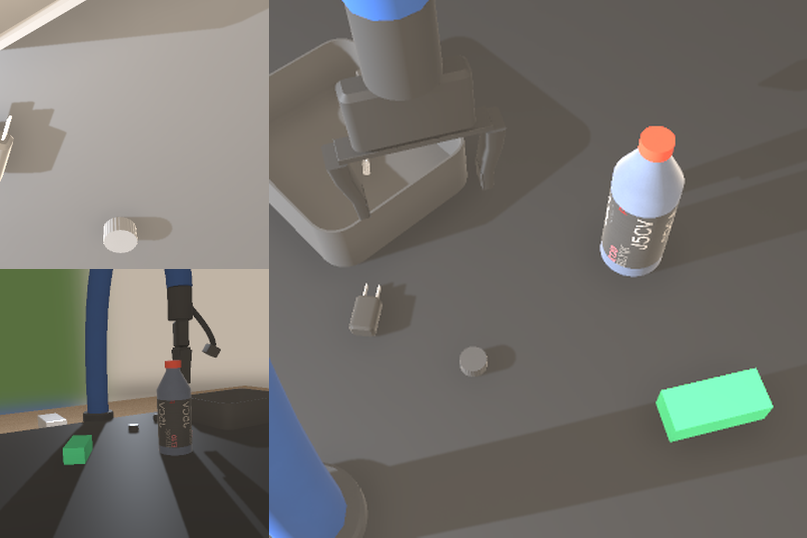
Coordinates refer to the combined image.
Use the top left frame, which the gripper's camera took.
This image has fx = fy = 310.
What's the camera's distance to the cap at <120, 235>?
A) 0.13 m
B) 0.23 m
B
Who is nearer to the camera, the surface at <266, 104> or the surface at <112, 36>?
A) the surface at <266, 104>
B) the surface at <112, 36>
B
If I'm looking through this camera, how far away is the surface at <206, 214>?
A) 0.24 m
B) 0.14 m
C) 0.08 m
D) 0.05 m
A
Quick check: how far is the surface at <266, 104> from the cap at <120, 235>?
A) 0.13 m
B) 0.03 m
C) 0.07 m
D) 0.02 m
A
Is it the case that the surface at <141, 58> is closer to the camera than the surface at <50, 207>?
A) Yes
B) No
A
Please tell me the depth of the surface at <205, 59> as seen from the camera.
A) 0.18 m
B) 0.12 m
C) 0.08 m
A
